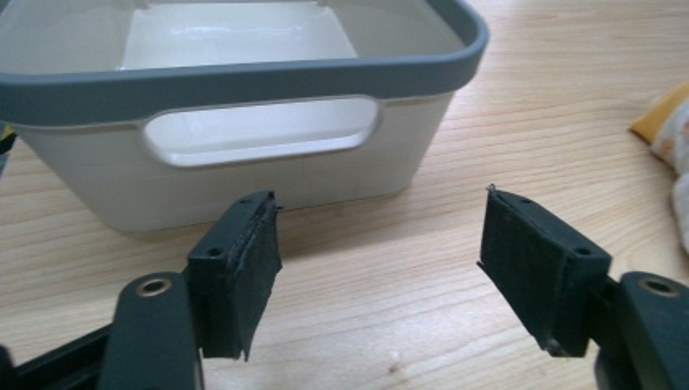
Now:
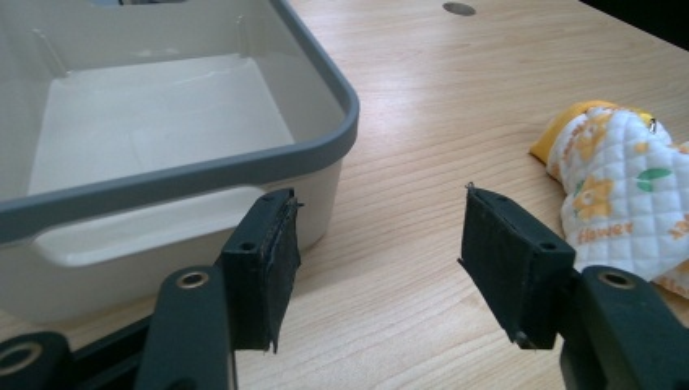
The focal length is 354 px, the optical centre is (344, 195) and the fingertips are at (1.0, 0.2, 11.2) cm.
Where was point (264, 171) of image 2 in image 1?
[380, 83]
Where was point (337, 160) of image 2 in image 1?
[455, 89]
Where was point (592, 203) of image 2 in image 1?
out of view
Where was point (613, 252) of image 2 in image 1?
out of view
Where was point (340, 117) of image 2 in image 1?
[457, 44]
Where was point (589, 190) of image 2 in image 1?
out of view
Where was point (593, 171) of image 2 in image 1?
out of view
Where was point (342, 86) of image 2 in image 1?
[463, 11]
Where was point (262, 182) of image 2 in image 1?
[380, 97]
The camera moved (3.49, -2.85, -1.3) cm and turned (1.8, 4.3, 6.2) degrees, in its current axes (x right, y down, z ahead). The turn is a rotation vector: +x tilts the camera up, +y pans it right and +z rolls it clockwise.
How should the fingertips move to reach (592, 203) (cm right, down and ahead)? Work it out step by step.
In image 1: out of view, so can't triangulate
Estimated depth: about 21.8 cm
Right of the camera = (x - centre x) * depth / focal length = (592 - 344) * 21.8 / 354 = 15.3 cm
Down from the camera = (y - centre y) * depth / focal length = (203 - 195) * 21.8 / 354 = 0.5 cm
Offset = (right, down, depth) - fingertips = (15.3, 0.5, 21.8) - (1.0, 0.2, 11.2) = (14.3, 0.3, 10.6) cm
Between the fingers? no
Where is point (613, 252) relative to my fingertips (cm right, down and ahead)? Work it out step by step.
In image 1: out of view, so can't triangulate
Estimated depth: about 20.2 cm
Right of the camera: about 15.5 cm
Down from the camera: about 3.3 cm
Offset = (right, down, depth) - fingertips = (15.5, 3.3, 20.2) - (1.0, 0.2, 11.2) = (14.5, 3.1, 9.0) cm
Between the fingers? no
